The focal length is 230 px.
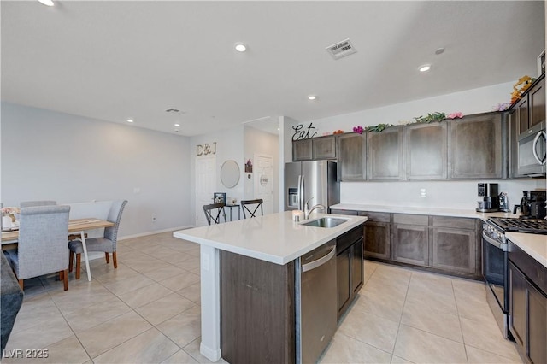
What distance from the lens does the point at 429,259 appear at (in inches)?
128

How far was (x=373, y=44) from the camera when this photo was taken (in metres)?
2.31

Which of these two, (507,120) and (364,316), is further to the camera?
(507,120)

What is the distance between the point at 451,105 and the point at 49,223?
5.71m

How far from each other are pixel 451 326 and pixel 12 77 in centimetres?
576

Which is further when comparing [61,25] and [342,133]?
[342,133]

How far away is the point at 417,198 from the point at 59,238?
5.12m

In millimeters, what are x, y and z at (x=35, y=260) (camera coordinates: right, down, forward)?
(-2710, 890, 2639)

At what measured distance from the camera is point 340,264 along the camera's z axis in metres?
2.04

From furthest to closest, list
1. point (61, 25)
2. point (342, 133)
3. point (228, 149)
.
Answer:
point (228, 149) > point (342, 133) > point (61, 25)

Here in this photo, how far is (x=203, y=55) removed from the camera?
250 centimetres

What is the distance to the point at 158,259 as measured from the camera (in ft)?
13.1

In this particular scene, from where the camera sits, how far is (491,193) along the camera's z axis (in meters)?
3.12

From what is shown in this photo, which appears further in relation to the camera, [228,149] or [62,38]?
[228,149]

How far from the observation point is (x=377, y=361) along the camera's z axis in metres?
1.72

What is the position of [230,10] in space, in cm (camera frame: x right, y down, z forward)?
(-35, -138, 187)

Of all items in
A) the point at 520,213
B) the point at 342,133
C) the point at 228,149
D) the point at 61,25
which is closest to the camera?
the point at 61,25

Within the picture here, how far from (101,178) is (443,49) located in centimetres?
626

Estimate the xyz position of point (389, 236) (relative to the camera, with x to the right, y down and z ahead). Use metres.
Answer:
(1.76, 0.83, 3.53)

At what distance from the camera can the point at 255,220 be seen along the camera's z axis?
249 cm

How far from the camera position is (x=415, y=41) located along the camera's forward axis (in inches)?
88.7

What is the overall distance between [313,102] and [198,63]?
1.98 meters

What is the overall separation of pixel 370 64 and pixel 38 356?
4.09 meters
